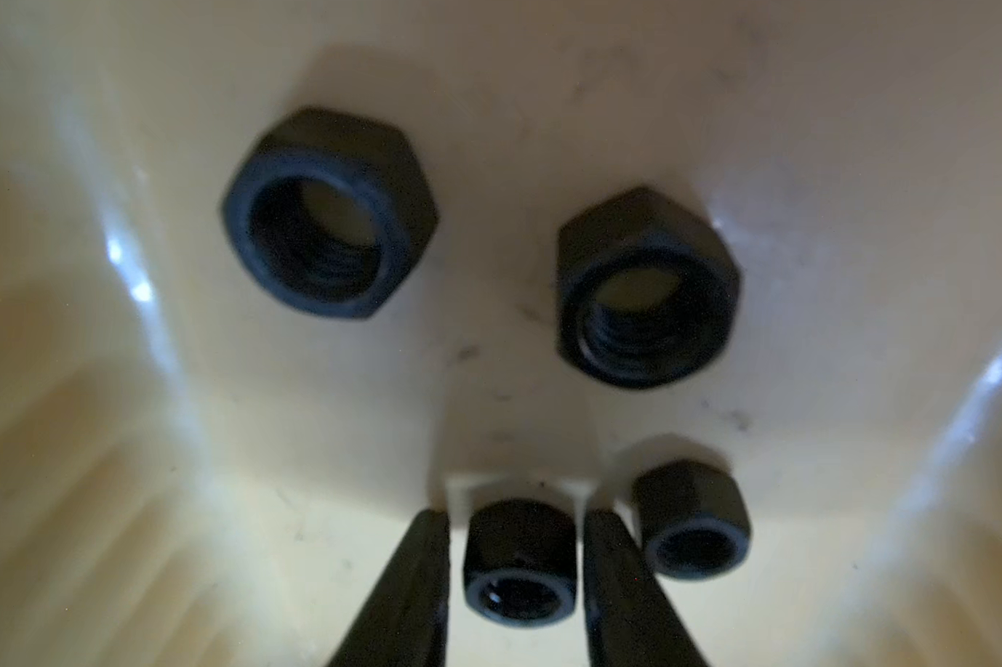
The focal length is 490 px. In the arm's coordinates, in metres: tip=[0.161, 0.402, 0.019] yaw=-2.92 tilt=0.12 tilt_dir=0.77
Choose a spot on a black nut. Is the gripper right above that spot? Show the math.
Black nut: at (519, 570)
Going straight down, the gripper lands at: (500, 546)
Gap right in the picture ≈ 0.004 m
Gap up in the picture ≈ 0.009 m, ignoring height (the point only appears below the landing spot because of the viewpoint)
Picture right, in the arm's axes = (cos(yaw), sin(yaw)) = (cos(-2.92), sin(-2.92)) = (-0.976, -0.220)
Picture up, in the arm's axes = (-sin(yaw), cos(yaw)) = (0.220, -0.976)
Move = gap right × picture right + gap up × picture up = 0.004 × (-0.976, -0.220) + 0.009 × (0.220, -0.976) = (-0.002, -0.010) m
Target = tip + move = (0.161, 0.402) + (-0.002, -0.010) = (0.159, 0.392) m
Distance to move = √((-0.002)² + (-0.010)²) = 0.010 m
Lined up (within 0.02 m)? 0.010 < 0.02, so yes
